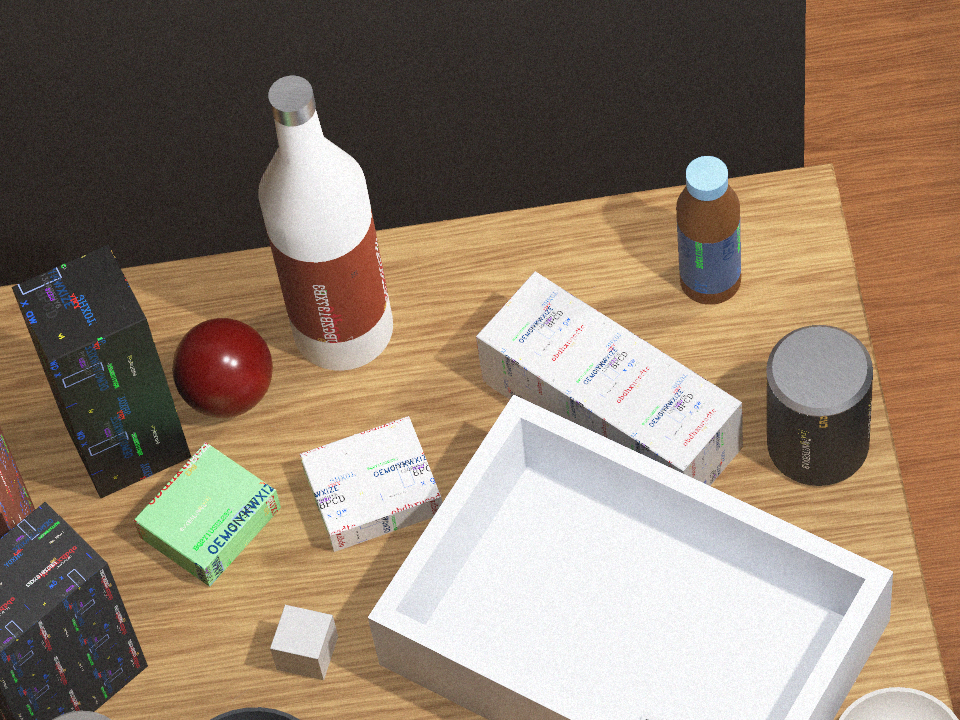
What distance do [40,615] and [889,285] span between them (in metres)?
1.531

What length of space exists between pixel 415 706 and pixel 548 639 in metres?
0.105

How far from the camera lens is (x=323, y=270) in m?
2.266

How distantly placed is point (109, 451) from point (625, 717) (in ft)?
1.372

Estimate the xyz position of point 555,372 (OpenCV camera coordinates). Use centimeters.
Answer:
(5.4, 0.9, 229.1)

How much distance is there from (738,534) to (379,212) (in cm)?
62.4

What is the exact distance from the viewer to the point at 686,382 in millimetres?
2278

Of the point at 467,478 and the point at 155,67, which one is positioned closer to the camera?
the point at 467,478

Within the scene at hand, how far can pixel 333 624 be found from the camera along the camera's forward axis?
224.9 cm

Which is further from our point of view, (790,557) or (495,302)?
(495,302)

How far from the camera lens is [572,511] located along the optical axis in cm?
230.4

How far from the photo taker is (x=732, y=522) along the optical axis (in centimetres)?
221.8

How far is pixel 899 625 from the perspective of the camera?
7.350 feet

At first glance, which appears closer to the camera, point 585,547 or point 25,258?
point 585,547

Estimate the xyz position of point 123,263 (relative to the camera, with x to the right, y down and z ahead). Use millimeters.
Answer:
(-307, -83, 2754)

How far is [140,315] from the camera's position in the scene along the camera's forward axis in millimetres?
2190

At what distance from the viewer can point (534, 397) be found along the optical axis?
232.4 centimetres
